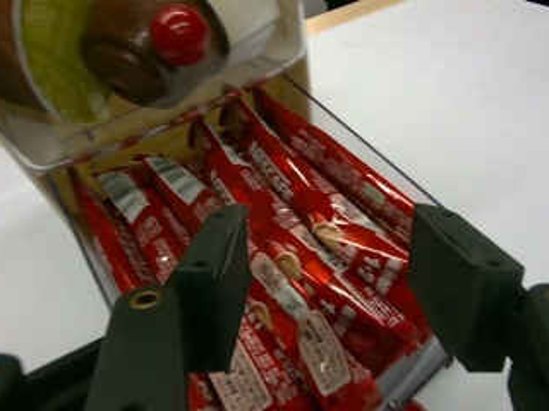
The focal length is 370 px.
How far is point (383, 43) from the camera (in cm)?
40.3
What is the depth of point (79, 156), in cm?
13.6
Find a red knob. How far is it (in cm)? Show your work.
Position in the image: (180, 29)
Endpoints: (151, 35), (208, 35)
Size in pixels = 208 - 151 = 57 px
True size ≈ 1.6 cm
Depth = focal length × true size / size in pixels = 370 × 1.6 / 57 = 10.4 cm
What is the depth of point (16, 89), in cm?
11.5
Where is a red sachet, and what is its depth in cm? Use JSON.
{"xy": [117, 247], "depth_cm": 14.5}
